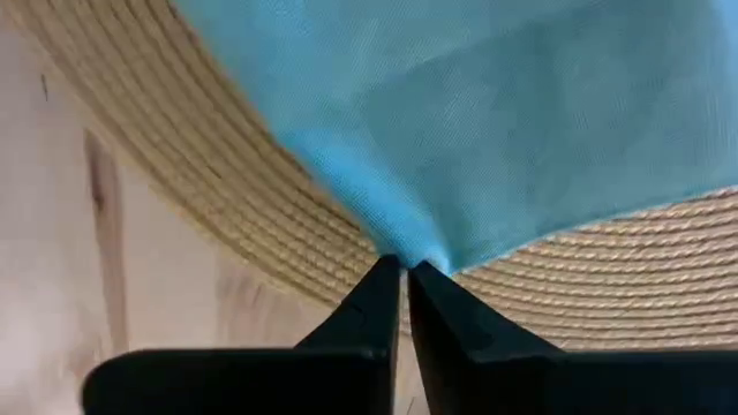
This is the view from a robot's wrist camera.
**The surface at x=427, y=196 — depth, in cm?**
roughly 11.2cm

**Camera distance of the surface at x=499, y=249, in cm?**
roughly 11.6cm

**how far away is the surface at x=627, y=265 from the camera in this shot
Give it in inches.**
roughly 4.8in

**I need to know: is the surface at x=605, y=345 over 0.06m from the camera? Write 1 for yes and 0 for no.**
1

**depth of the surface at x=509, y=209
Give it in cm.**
roughly 11.2cm

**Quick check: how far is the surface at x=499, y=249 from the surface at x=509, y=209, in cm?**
roughly 1.3cm

